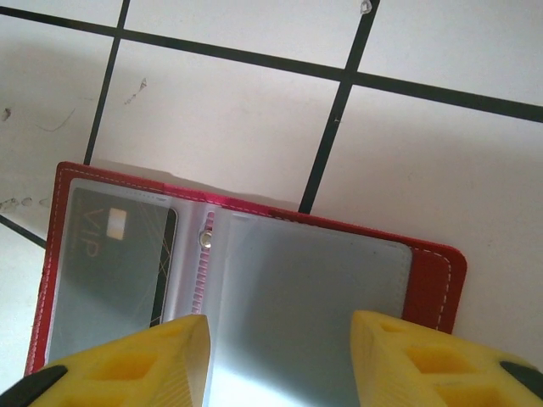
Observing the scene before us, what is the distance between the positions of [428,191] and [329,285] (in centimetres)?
3.9

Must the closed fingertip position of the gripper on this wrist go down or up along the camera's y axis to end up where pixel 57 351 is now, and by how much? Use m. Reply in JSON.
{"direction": "down", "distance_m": 0.027}

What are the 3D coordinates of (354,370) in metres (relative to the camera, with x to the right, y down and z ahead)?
(0.022, 0.044, 0.090)

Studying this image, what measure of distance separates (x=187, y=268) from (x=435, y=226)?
0.081 m

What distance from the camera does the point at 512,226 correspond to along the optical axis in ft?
0.282

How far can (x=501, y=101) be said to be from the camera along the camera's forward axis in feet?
0.285

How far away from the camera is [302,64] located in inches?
4.23

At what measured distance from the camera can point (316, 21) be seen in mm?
106

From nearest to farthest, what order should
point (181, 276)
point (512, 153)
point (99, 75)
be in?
point (512, 153) → point (181, 276) → point (99, 75)

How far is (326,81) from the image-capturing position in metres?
0.105

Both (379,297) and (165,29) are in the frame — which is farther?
(165,29)

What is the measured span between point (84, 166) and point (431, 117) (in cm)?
13.1

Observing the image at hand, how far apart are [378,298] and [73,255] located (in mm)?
118

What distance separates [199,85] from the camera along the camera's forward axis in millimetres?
123

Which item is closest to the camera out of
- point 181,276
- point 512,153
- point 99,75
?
point 512,153

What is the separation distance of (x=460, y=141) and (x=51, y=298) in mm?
169

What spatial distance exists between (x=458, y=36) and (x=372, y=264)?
67 mm

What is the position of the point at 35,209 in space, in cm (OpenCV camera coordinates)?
(-11.2, 0.1, 15.8)

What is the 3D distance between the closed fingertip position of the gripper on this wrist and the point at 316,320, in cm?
1.4

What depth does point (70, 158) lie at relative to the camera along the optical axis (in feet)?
0.488

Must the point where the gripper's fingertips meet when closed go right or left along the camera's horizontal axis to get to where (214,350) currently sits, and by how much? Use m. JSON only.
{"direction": "left", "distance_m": 0.022}

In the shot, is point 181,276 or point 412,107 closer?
point 412,107

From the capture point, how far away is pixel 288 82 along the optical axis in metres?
0.109

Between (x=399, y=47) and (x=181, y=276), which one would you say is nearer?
(x=399, y=47)

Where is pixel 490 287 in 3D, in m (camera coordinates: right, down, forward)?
(0.058, 0.021, 0.088)

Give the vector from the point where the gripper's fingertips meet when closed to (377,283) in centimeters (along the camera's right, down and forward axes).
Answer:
(2.8, -1.3, 0.1)

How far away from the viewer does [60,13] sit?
15.1 cm
